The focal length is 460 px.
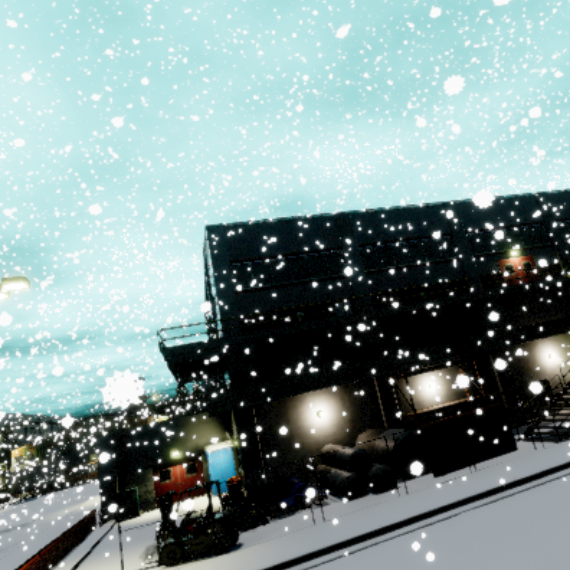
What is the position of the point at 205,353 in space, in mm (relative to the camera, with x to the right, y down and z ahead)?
(-4039, 3556, 25549)

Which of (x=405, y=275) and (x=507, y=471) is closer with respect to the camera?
(x=507, y=471)

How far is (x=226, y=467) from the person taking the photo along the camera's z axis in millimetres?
30078

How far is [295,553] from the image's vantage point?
13.6 metres

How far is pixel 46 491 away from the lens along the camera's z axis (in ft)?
266

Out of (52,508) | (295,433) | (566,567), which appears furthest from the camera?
(52,508)

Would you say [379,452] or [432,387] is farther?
[432,387]

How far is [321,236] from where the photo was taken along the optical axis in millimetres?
28735

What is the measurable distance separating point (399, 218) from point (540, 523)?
2144 centimetres

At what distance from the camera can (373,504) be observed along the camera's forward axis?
17406 mm

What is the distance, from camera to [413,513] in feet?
46.7

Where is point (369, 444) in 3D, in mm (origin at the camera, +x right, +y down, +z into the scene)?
(4375, 7929, 23251)

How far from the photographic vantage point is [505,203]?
31.7m

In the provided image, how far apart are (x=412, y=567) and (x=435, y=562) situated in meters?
0.57

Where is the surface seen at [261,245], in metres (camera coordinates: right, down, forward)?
(-1.24, -2.45, 27.98)

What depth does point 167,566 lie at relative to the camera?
16.6 meters

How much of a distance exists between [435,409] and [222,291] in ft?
44.3

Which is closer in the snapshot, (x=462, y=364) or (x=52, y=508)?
(x=462, y=364)

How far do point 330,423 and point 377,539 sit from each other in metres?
12.1

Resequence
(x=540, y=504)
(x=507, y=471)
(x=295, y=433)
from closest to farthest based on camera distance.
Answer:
(x=540, y=504) → (x=507, y=471) → (x=295, y=433)

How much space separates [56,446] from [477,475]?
278 feet

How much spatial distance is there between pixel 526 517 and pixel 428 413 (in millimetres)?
12671

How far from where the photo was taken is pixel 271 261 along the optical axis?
27.9 m
